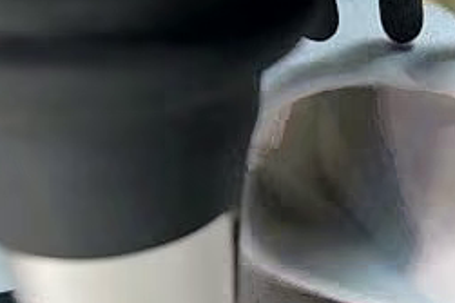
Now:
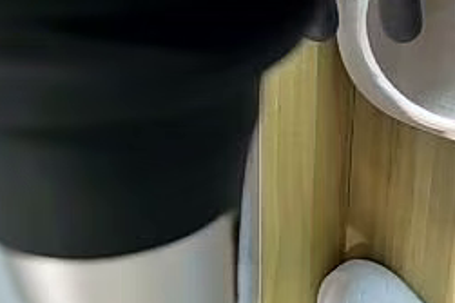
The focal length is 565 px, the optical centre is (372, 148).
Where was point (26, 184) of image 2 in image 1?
on the gripper
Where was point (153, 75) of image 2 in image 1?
on the gripper
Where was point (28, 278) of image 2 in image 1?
on the gripper
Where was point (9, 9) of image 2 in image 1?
on the gripper
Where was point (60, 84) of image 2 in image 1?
on the gripper
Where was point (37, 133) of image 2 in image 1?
on the gripper
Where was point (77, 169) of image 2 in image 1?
on the gripper
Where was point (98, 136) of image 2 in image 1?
on the gripper
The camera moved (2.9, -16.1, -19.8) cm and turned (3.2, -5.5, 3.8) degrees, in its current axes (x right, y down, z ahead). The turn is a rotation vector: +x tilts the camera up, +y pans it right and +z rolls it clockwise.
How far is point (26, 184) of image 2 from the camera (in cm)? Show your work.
Same point in image 1: it moves with the camera, so can't triangulate
Estimated depth ~ 5.0 cm
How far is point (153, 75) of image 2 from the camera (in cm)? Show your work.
Same point in image 1: it moves with the camera, so can't triangulate
Estimated depth ~ 4.8 cm
